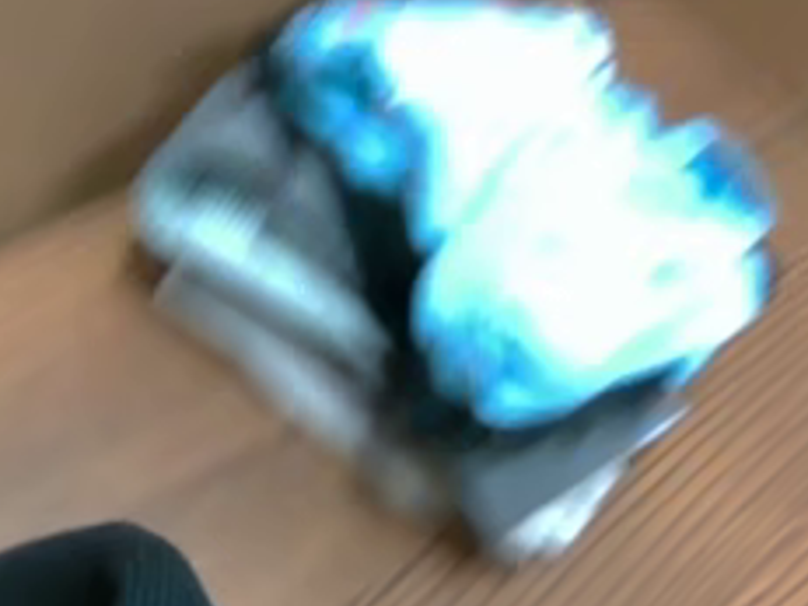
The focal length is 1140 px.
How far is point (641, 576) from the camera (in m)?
0.59
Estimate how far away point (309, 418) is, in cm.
57.9
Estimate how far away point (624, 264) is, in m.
0.49
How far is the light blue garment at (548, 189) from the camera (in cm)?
53.8
